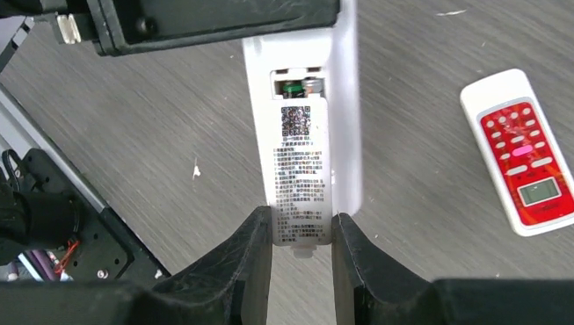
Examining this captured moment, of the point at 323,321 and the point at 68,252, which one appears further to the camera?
the point at 68,252

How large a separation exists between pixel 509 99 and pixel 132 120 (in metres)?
0.386

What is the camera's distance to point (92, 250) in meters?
0.427

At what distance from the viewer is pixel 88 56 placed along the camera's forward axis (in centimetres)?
48.1

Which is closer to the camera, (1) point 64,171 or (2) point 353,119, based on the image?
(2) point 353,119

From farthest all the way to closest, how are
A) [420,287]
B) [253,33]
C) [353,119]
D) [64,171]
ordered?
[64,171] > [353,119] > [253,33] > [420,287]

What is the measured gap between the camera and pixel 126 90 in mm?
455

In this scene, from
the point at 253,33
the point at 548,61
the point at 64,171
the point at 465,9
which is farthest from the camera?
the point at 64,171

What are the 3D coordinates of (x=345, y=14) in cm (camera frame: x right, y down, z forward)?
(2.3, -5.8, 15.0)

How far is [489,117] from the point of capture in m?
0.304

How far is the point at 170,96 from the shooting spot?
1.419 ft

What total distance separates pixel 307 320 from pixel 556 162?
251 mm

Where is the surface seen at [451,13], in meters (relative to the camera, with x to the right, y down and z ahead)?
(0.151, -0.136, 0.341)

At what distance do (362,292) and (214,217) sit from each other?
0.340 meters

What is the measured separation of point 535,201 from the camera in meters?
0.284

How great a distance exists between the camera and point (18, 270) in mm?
472

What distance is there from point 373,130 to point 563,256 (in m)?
0.187

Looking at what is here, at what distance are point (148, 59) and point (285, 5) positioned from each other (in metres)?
0.351

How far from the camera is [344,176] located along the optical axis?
17.8 cm

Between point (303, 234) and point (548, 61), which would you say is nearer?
point (303, 234)

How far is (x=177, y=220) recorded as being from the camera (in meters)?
0.409

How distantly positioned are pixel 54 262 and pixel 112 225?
0.297ft

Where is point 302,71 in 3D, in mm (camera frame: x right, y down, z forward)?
(7, -37, 157)
